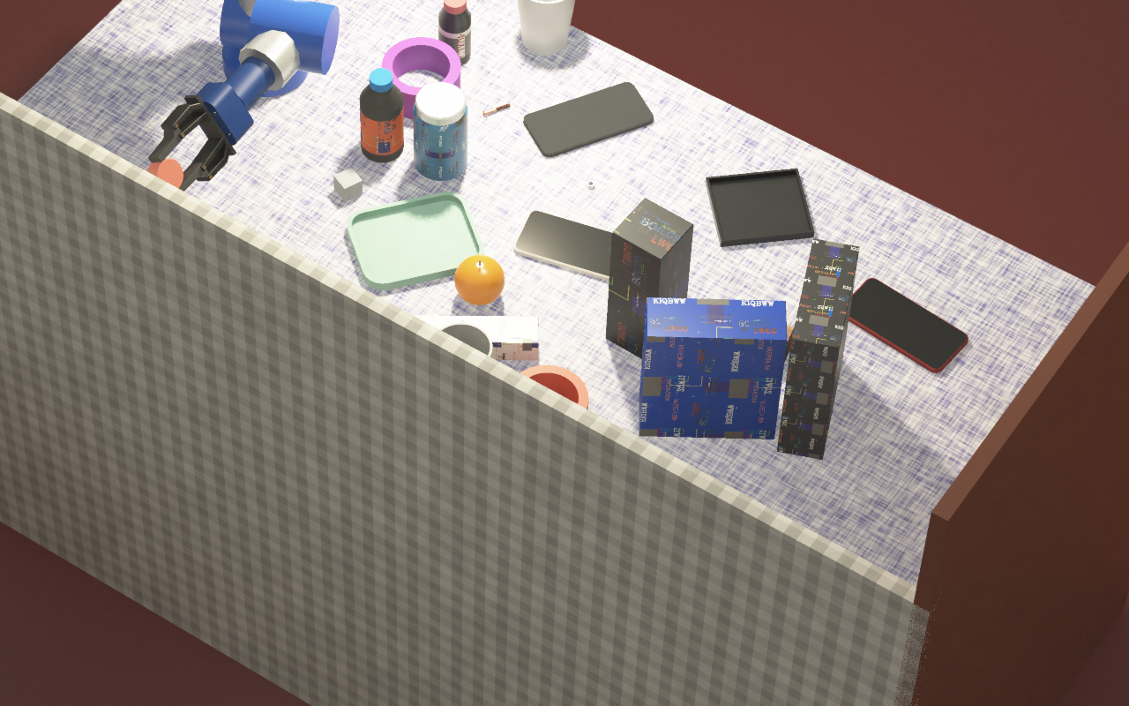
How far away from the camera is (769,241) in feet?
14.30

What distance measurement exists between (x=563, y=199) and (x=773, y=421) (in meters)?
0.46

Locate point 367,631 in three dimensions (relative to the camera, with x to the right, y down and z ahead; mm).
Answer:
(-255, 360, 4396)

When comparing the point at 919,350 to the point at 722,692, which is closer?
the point at 722,692

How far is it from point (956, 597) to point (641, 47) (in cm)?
188.1

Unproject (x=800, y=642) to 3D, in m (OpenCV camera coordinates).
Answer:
(0.264, 0.324, 3.813)

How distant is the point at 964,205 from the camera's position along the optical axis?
5.23 m

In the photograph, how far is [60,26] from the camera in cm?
540.2

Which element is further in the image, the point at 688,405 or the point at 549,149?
the point at 549,149

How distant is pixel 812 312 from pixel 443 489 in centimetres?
48.5

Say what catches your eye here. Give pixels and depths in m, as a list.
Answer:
- box (712,368): 4.053 m

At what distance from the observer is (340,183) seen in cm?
436.4

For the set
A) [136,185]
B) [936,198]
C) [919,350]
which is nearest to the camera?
[136,185]

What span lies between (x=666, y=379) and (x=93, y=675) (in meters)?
1.05

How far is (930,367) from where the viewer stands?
4231mm

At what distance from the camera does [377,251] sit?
4.33 metres

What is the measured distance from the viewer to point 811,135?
5.31 meters

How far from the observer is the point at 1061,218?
205.38 inches
